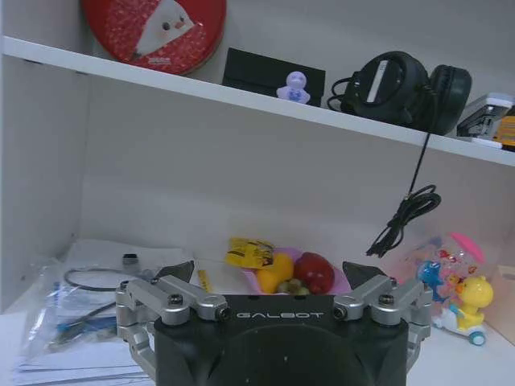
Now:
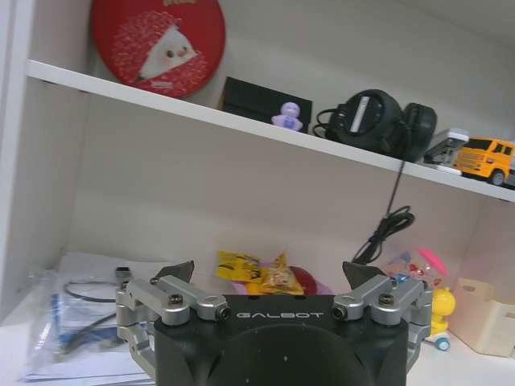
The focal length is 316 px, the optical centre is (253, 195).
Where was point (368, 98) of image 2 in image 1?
[386, 62]
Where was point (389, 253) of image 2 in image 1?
[416, 238]
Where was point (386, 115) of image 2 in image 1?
[408, 80]
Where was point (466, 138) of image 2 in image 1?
[509, 104]
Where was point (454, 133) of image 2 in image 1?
[493, 99]
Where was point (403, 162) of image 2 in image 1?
[429, 135]
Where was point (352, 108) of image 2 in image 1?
[368, 74]
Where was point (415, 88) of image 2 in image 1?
[448, 50]
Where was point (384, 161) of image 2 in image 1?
[407, 134]
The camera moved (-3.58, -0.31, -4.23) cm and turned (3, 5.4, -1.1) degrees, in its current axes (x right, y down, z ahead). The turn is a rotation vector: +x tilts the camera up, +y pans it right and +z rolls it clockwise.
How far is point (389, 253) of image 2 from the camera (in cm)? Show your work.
Match in image 1: (416, 238)
Lens distortion: small
With the camera's turn undone = (416, 238) rotated by (-3, -5.4, 1.1) degrees = (380, 256)
Parallax in x = 380 - 389 = -9 px, too small to triangulate
Estimated depth ~ 79.4 cm
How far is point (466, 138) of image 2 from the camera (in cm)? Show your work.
Match in image 1: (509, 104)
Lens distortion: small
With the camera's turn undone = (509, 104) rotated by (-3, -5.4, 1.1) degrees = (462, 131)
Parallax in y = 131 - 138 = -7 px, too small to triangulate
Estimated depth ~ 54.6 cm
